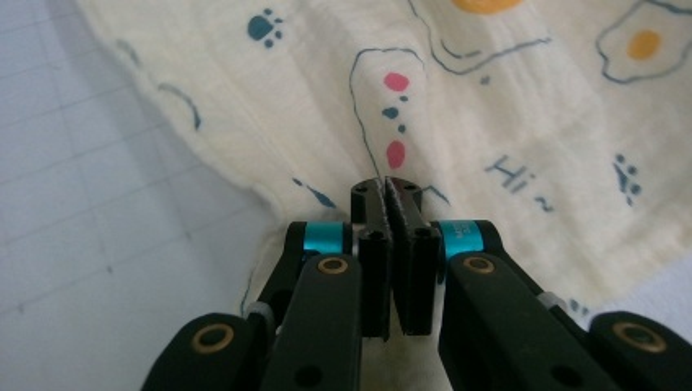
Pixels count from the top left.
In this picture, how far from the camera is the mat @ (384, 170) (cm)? Around 10.3 centimeters.
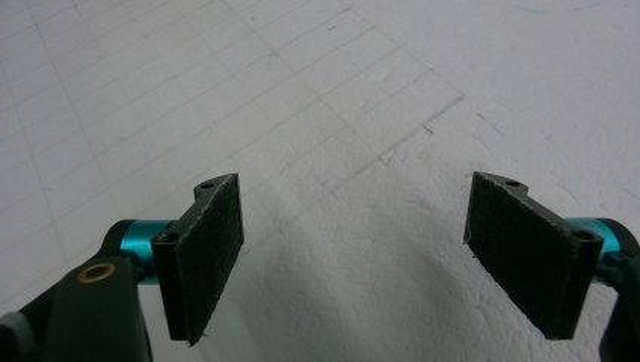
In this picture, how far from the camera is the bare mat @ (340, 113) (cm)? Around 14.2 centimeters.
